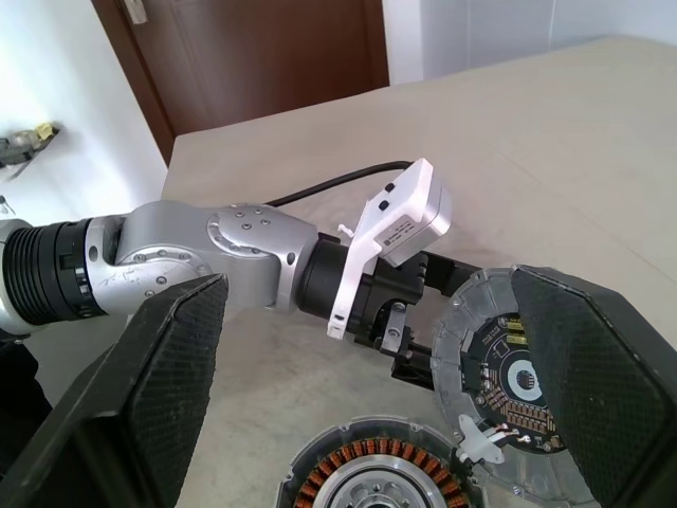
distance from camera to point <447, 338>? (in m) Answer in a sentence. The camera is separated from point <447, 338> by 0.182 m.
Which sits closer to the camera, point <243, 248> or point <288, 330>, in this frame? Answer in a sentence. In the comparison between point <243, 248> and point <288, 330>, the closer to the camera is point <243, 248>.
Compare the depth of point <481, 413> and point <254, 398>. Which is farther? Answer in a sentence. Between point <481, 413> and point <254, 398>, the more distant from the lens is point <254, 398>.
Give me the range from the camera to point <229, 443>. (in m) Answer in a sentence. From where the picture was taken, point <229, 443> is about 0.258 m away.
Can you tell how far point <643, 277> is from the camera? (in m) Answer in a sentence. Point <643, 277> sits 0.291 m from the camera.
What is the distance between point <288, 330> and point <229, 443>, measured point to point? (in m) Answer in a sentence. The 3D distance between point <288, 330> and point <229, 443> comes to 0.090 m.
